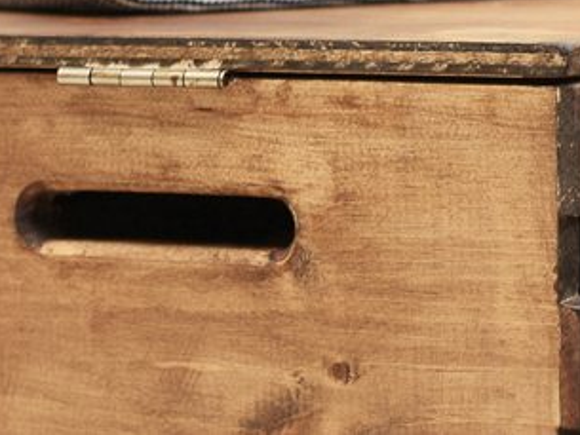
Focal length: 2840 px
What's the real length of the crate handle slot, longest dimension? Answer: about 11.3 centimeters
